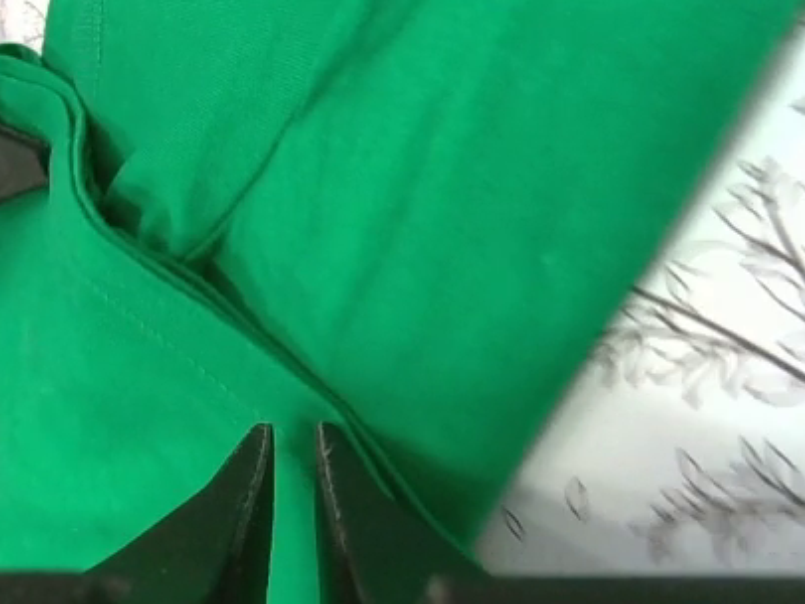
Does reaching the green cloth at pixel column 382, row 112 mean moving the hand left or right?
Right, no doubt.
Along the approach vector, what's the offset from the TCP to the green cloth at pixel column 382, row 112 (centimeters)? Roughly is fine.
4 centimeters from the fingertips.
